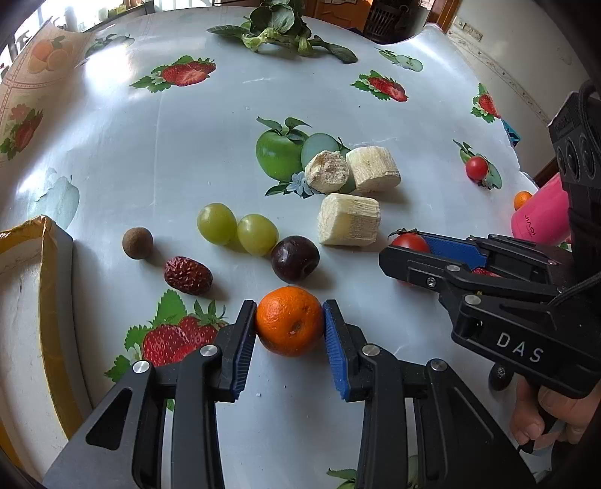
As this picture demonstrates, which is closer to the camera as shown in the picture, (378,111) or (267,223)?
(267,223)

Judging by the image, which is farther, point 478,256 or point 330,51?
point 330,51

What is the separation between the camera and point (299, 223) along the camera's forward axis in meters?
0.159

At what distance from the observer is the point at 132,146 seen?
151 millimetres

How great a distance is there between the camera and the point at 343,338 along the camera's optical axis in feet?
0.280

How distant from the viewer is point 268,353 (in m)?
0.124

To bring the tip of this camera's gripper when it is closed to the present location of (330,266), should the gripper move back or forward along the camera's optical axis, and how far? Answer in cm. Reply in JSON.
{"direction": "forward", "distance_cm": 1.9}

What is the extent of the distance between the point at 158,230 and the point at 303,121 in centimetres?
15.1

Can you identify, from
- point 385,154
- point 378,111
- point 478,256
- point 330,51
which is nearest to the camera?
point 478,256

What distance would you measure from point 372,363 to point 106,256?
0.571 feet

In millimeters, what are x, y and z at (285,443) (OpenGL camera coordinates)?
(-2, -115, -100)

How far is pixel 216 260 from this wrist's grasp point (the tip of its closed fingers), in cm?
5.4

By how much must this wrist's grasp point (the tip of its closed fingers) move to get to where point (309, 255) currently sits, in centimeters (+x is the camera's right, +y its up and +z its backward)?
(1.2, 3.0, 0.0)

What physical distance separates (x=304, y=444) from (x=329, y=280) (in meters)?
0.107

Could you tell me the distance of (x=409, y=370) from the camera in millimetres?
67

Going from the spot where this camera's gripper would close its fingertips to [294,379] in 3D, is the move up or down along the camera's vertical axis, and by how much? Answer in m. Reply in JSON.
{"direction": "down", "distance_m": 0.042}

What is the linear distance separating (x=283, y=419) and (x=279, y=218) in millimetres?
129

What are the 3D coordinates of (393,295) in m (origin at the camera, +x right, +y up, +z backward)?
(0.072, -0.033, -0.145)

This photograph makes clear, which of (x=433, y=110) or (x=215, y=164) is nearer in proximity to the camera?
(x=215, y=164)

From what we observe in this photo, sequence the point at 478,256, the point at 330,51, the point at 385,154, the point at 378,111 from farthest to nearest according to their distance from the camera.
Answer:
the point at 330,51, the point at 378,111, the point at 385,154, the point at 478,256

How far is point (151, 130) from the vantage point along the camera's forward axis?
6.15 inches

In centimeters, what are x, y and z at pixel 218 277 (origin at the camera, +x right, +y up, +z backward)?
(-4.3, -1.9, -13.8)

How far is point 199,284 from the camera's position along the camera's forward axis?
122mm

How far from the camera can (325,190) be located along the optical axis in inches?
6.53

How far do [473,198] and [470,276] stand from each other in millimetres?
187

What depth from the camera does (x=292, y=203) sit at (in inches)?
6.44

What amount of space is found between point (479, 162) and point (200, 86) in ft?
1.032
